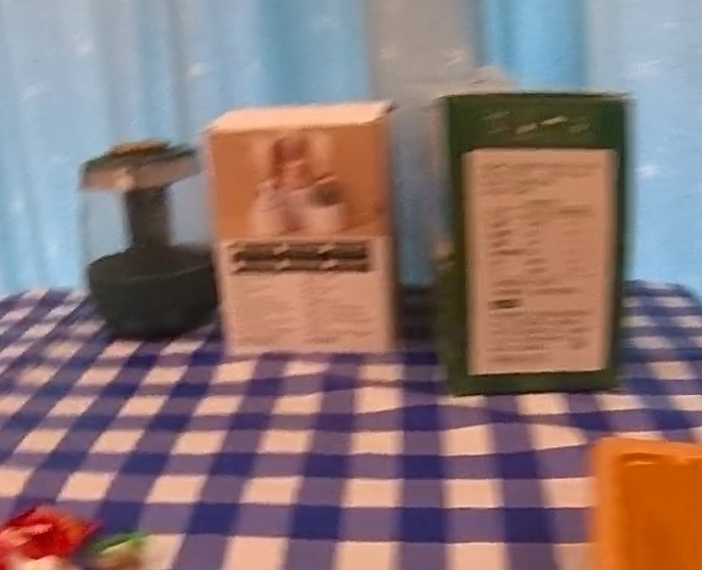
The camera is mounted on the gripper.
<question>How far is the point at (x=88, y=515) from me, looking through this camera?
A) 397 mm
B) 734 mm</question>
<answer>A</answer>
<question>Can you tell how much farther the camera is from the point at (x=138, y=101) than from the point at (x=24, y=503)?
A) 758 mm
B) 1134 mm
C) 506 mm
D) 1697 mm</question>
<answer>C</answer>
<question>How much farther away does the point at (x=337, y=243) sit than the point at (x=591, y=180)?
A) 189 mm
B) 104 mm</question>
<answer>B</answer>
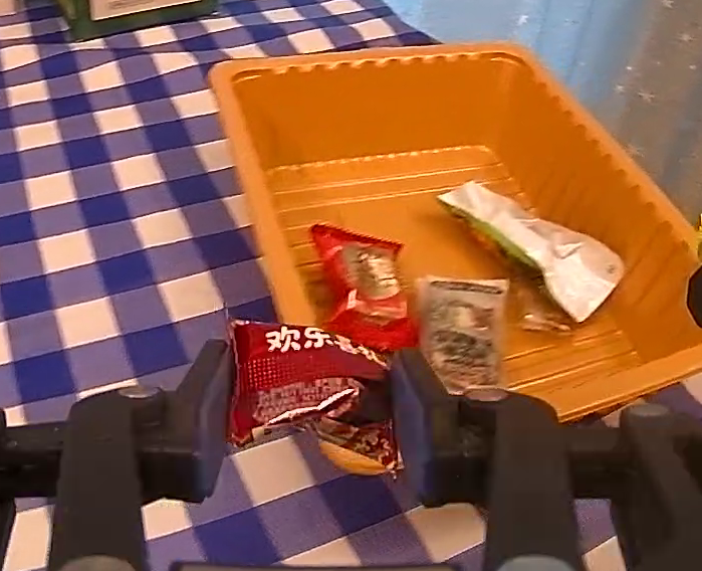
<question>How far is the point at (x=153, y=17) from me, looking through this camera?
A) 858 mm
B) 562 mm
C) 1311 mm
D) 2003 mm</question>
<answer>B</answer>
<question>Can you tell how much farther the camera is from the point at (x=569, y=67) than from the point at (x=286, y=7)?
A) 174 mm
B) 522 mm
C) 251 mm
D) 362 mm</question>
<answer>B</answer>
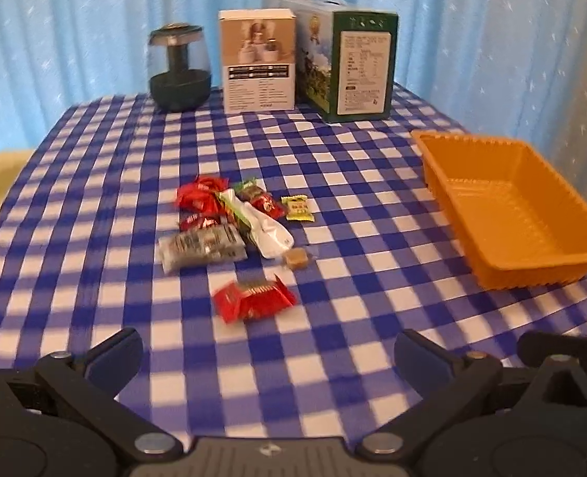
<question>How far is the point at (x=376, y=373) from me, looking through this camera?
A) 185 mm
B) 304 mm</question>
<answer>B</answer>
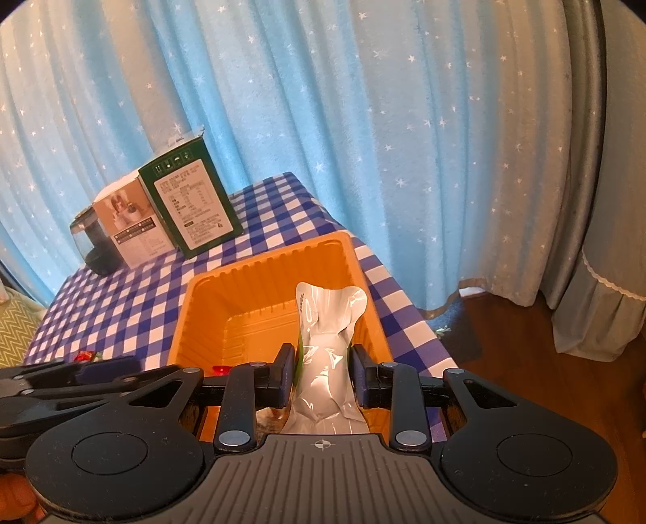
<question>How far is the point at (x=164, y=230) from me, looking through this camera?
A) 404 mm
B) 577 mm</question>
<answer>B</answer>
